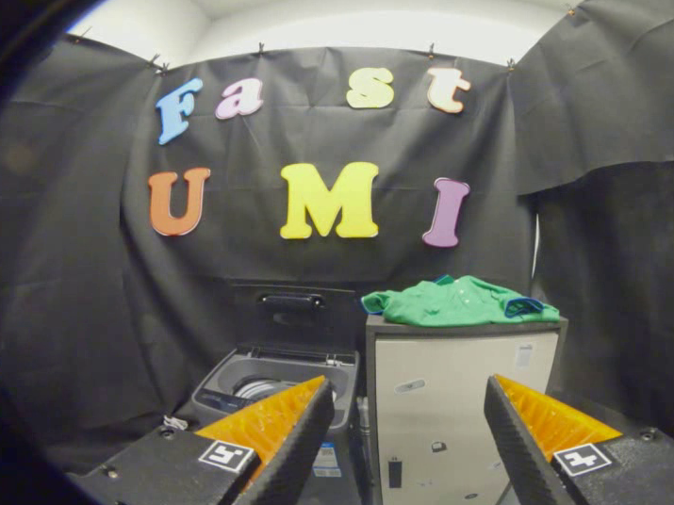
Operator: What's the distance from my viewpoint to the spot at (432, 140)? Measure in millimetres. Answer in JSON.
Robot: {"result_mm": 1054}
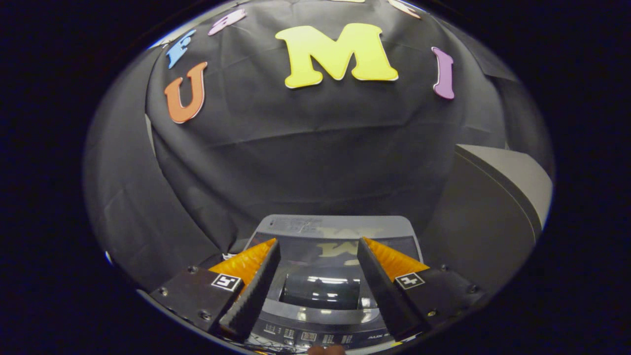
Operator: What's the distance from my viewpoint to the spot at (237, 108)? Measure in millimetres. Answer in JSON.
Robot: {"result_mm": 396}
